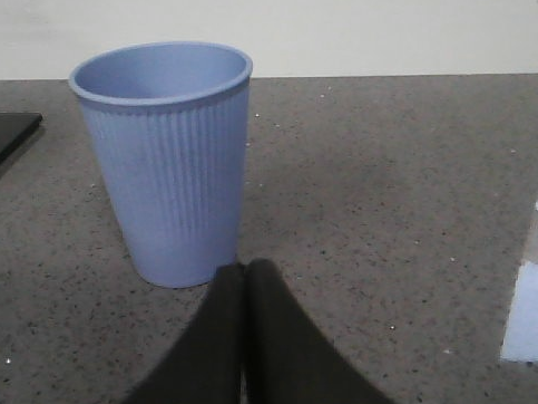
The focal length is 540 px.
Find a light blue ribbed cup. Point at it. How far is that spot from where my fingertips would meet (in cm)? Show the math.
Where the fingertips would meet: pixel (251, 303), depth ~ 11.7 cm
Light blue ribbed cup: pixel (163, 105), depth ~ 21.5 cm
Forward = object depth - fingertip depth = 21.5 - 11.7 = 9.8 cm
Right of the fingertips ~ -3.4 cm
Down from the fingertips ~ -5.1 cm
Distance = sqrt(forward**2 + right**2 + down**2) = sqrt(9.8**2 + (-3.4)**2 + (-5.1)**2) = 11.6 cm
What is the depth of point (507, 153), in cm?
38.8
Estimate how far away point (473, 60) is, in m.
0.526
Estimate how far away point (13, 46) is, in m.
0.549
